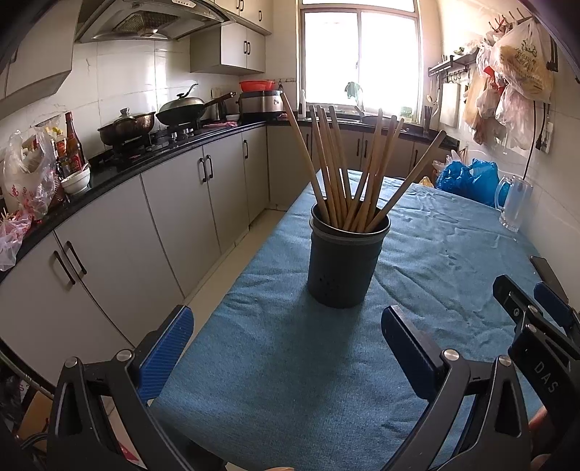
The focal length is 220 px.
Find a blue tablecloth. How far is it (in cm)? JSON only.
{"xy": [290, 380], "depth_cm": 17.4}
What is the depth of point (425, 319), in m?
0.221
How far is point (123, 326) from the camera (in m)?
0.672
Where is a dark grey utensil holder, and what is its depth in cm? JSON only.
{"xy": [344, 261], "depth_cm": 20.5}
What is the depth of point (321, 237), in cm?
20.6
